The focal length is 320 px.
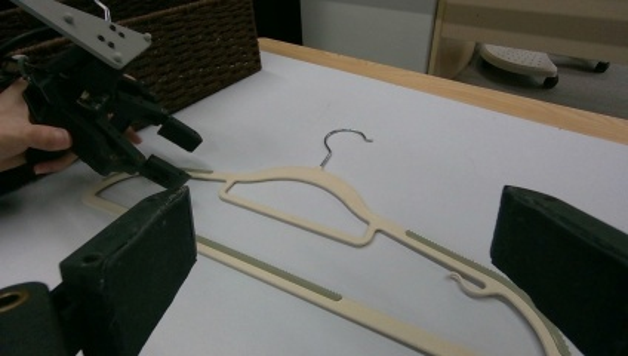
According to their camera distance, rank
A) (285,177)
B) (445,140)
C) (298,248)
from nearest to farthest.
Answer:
(298,248), (285,177), (445,140)

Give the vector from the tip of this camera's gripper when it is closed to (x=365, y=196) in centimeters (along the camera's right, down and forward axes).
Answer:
(3.9, 1.1, 18.4)

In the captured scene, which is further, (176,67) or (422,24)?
(422,24)

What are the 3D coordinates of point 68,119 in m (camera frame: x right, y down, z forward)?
(-0.186, -0.044, 0.243)

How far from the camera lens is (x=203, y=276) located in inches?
9.64

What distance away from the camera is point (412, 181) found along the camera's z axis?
0.306 meters

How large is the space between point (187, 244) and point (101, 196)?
11.82 inches

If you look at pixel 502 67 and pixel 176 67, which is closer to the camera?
pixel 176 67

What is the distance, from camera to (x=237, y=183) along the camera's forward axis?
32.5 cm

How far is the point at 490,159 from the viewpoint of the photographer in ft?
1.052

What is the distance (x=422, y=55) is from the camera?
145.6 centimetres

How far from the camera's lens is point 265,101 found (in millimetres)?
450

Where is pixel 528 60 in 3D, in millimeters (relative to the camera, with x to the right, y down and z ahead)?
(1079, -590, 1606)

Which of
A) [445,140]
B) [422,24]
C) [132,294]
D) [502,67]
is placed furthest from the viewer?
[502,67]

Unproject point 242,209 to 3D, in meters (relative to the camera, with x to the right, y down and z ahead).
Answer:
(-0.065, 0.030, 0.296)

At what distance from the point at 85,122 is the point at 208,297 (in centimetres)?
16.7

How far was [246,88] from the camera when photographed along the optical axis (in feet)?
1.595

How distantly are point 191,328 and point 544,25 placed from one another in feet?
4.759

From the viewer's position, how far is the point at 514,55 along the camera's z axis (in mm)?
1644

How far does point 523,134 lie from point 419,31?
1234mm

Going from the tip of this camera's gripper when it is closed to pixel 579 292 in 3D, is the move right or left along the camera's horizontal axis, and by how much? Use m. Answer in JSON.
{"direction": "right", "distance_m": 0.048}

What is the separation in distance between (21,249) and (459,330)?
0.356 meters

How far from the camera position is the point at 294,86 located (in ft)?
1.566

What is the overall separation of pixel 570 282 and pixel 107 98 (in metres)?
0.318

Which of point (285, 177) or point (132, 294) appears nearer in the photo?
point (132, 294)

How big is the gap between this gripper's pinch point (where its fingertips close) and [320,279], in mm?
141

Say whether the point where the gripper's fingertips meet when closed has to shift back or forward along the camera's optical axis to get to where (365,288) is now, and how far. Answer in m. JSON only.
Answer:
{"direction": "forward", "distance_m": 0.115}
